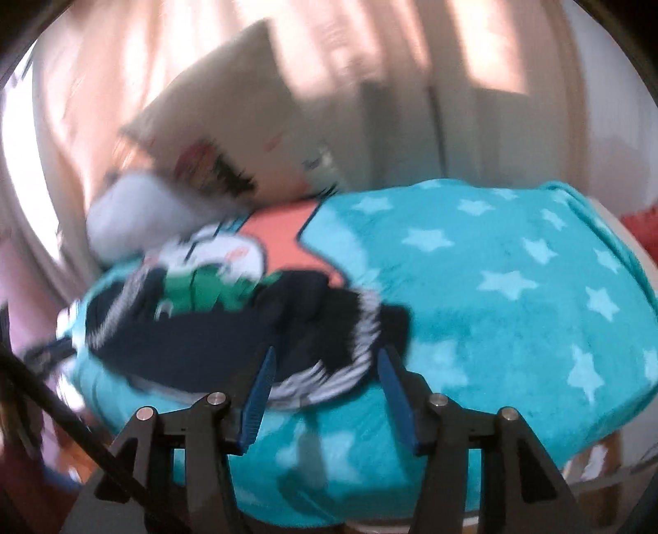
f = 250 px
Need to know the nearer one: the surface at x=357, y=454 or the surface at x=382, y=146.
The surface at x=357, y=454
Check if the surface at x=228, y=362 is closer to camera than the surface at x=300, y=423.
No
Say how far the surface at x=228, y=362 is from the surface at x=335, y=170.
13.9in
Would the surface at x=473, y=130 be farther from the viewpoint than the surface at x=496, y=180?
No
